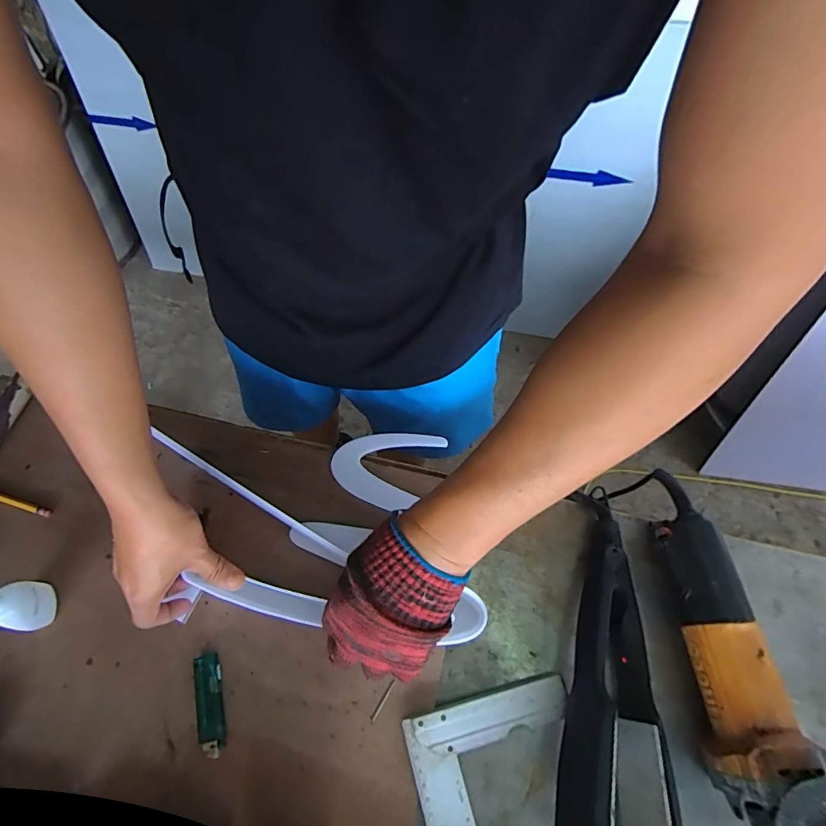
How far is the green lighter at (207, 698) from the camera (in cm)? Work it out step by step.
Edges: (205, 651), (213, 758)
True size ≈ 9.8 cm
Size in pixels = √((213 − 205)² + (758 − 651)²) = 107 px
Focal length ≈ 470 px
Distance = focal length × true size ÷ size in pixels = 470 × 9.8 ÷ 107 = 43.0 cm
